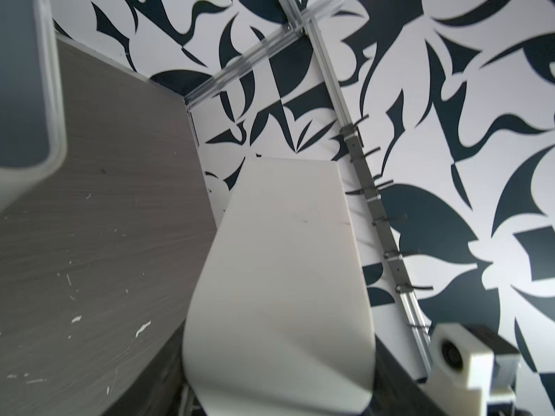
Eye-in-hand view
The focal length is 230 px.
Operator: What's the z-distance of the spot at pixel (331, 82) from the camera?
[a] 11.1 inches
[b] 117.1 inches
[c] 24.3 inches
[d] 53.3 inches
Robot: [c] 24.3 inches
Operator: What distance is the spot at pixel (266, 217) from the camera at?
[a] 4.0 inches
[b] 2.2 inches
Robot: [a] 4.0 inches
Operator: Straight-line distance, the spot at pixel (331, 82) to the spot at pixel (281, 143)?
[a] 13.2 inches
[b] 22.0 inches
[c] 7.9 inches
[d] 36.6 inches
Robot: [c] 7.9 inches
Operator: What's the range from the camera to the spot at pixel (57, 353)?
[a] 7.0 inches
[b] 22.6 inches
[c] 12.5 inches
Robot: [c] 12.5 inches
